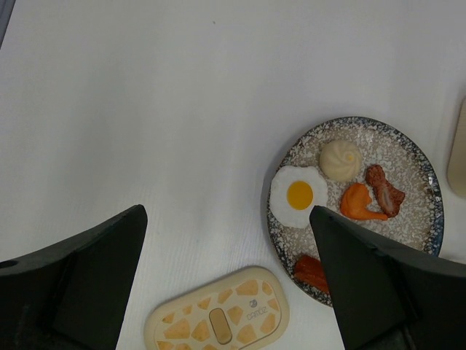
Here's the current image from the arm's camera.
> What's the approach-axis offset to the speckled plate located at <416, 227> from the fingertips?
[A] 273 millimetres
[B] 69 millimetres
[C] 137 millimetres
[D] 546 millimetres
C
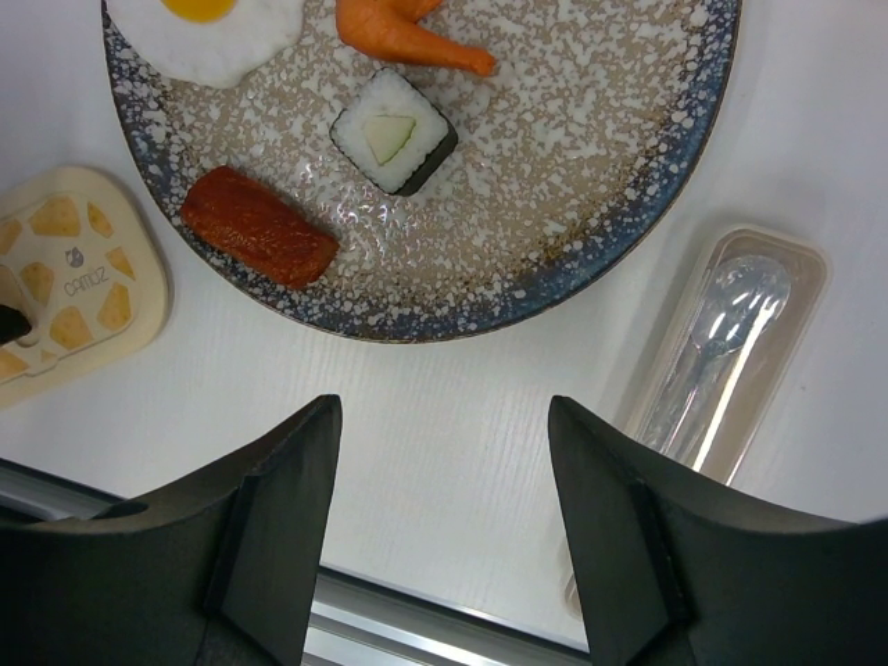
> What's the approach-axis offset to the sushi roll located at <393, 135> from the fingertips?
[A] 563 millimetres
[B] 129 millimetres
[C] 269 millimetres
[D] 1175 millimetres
B
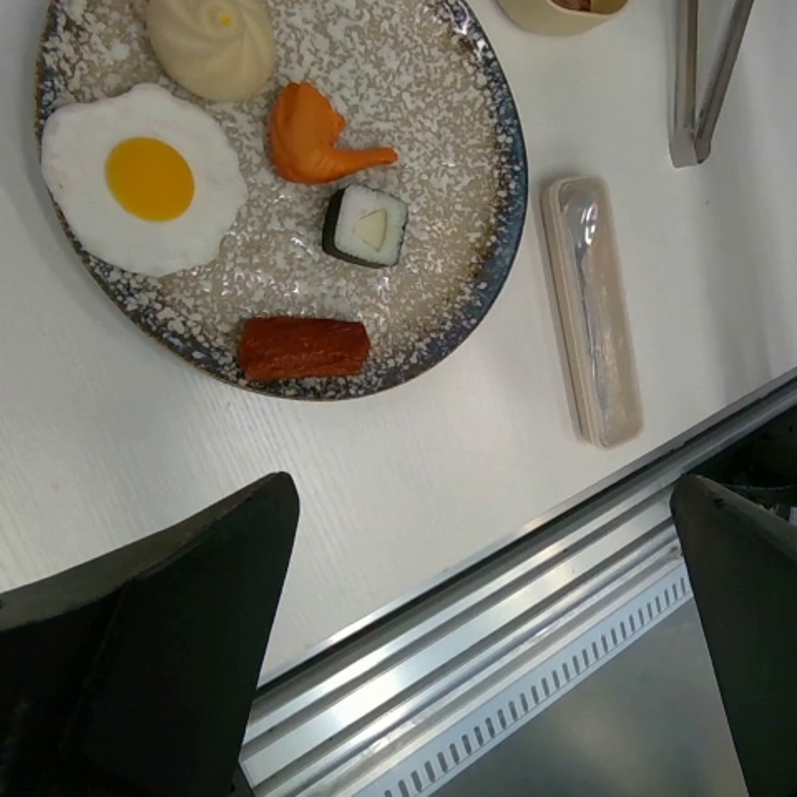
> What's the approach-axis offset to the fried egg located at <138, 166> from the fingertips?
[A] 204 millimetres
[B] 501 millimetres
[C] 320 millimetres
A
